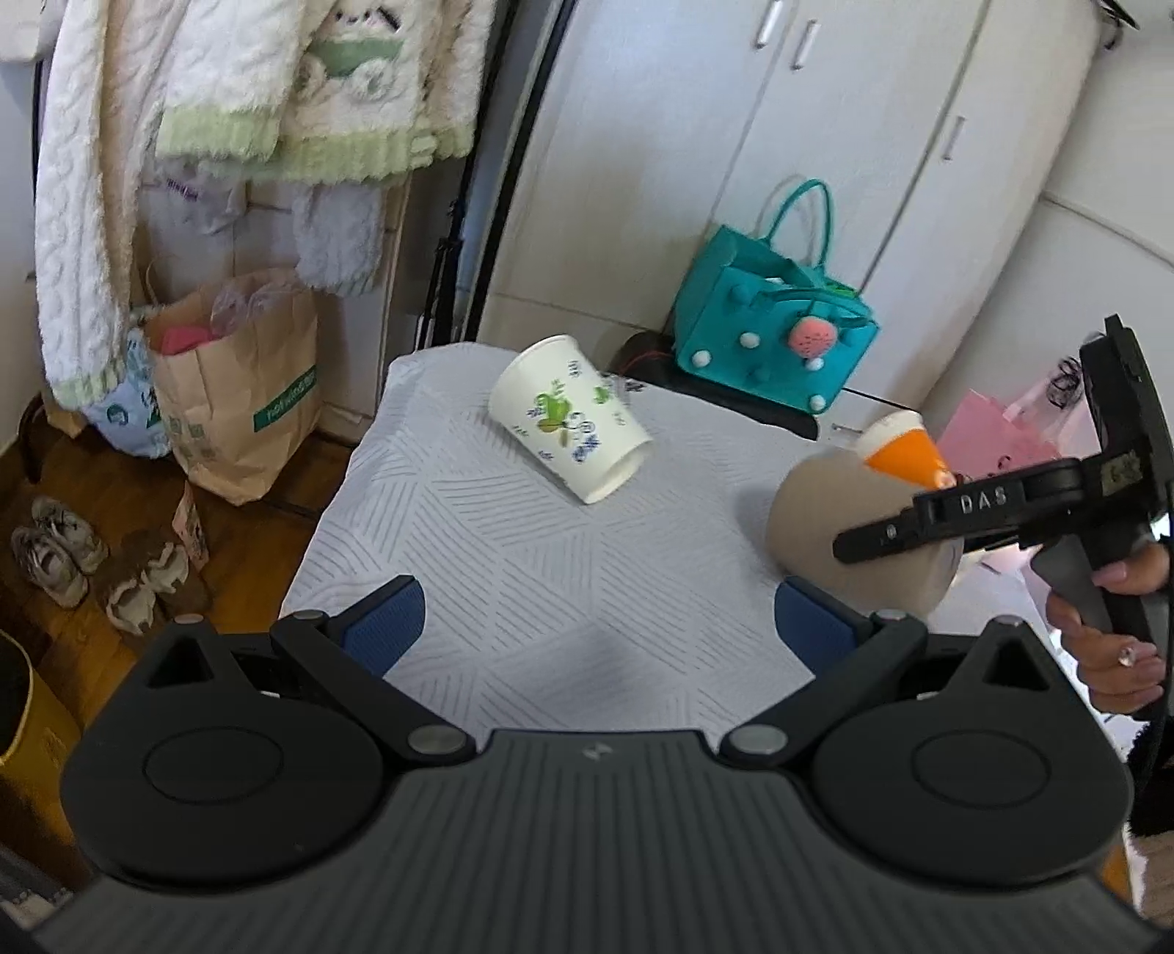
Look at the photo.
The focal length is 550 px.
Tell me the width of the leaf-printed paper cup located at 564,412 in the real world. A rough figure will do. Something like 56 millimeters.
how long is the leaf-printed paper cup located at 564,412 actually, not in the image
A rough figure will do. 97 millimeters, roughly.
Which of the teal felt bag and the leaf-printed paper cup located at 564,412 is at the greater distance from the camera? It's the teal felt bag.
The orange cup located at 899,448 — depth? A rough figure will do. 376 millimeters from the camera.
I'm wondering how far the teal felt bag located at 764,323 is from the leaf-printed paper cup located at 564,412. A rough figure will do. Close to 559 millimeters.
